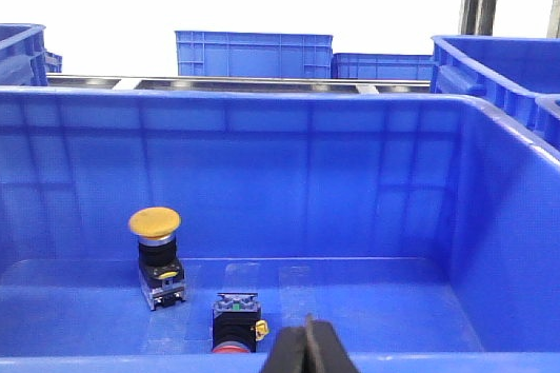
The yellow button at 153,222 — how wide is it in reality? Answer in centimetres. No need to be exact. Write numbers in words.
four centimetres
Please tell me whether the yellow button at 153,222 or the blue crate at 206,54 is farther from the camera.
the blue crate
